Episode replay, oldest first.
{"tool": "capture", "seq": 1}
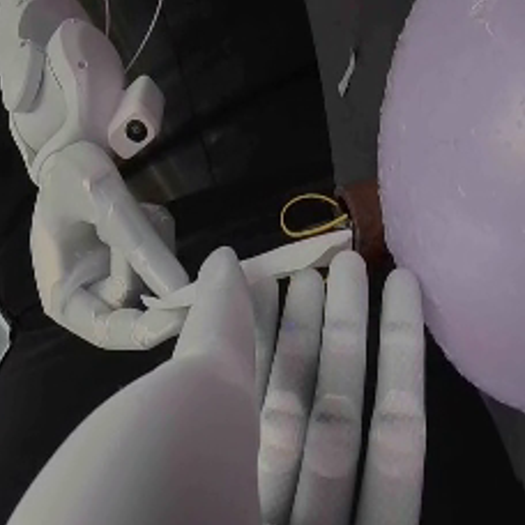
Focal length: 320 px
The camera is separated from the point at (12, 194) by 43 inches.
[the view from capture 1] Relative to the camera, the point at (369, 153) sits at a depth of 20 inches.
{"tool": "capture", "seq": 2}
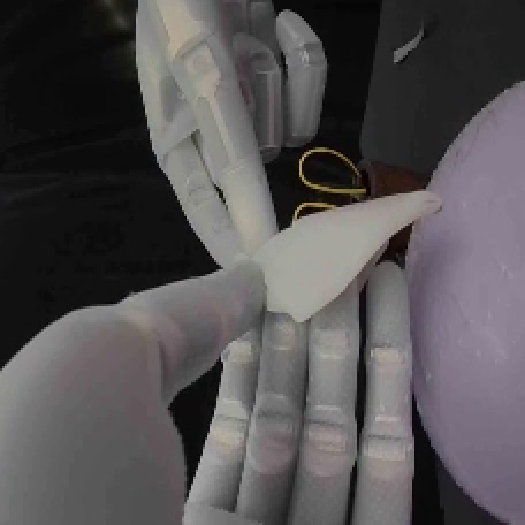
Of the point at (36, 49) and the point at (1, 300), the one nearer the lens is the point at (1, 300).
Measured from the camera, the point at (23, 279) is 33 inches away.
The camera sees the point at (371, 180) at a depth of 13 inches.
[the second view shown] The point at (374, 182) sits 13 inches from the camera.
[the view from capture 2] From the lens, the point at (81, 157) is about 47 inches away.
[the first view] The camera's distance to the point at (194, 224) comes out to 51 inches.
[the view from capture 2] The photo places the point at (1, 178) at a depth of 48 inches.
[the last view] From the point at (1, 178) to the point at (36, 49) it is 24 inches.
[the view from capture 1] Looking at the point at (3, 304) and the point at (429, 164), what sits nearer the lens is the point at (429, 164).
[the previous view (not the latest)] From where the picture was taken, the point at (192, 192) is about 48 inches away.
